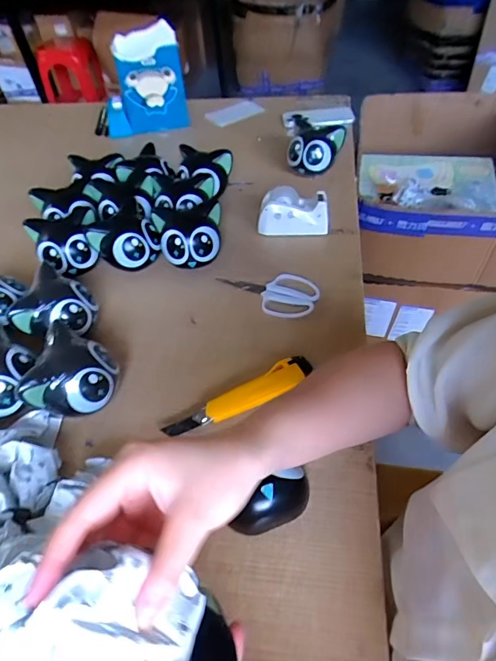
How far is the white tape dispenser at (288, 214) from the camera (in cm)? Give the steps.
Edge pixels: (259, 211), (328, 211)
Physical size ≈ 11.4 cm
Size in the image = 328 - 259 = 69 px
Focal length ≈ 420 px
Distance from the camera = focal length × physical size / size in the image = 420 × 11.4 / 69 = 69.4 cm
